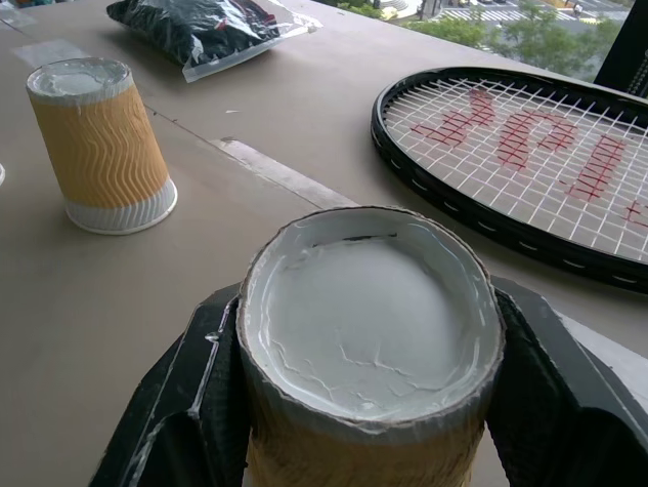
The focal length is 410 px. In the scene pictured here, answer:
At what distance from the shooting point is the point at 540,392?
2.55 inches

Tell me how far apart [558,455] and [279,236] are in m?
0.061

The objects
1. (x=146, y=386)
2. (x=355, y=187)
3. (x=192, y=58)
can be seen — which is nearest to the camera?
(x=146, y=386)

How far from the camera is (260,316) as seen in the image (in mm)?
74

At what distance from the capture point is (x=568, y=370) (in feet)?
0.200

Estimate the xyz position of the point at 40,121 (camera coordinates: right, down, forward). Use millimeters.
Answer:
(-143, -61, 200)

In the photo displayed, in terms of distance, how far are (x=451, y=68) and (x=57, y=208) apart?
0.366 metres

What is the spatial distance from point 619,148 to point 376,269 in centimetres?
34.4

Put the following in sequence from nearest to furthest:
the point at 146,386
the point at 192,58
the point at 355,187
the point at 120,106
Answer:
the point at 146,386
the point at 120,106
the point at 355,187
the point at 192,58

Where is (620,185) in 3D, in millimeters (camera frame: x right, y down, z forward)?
(213, -42, 289)

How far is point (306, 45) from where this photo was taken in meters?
0.484

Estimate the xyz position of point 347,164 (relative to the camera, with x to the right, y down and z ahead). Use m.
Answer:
(0.018, -0.059, 0.306)

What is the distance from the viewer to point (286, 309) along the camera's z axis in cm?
7.6

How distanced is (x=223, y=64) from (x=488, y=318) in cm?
40.2

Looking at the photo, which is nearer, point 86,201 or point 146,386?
point 146,386

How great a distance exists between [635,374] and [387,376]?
188mm

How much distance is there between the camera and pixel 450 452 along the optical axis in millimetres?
67

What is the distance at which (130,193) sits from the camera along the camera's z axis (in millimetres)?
228

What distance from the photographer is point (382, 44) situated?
1.635ft

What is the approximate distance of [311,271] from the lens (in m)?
0.081

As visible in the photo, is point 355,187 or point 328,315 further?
point 355,187

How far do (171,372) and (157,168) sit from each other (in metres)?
0.202
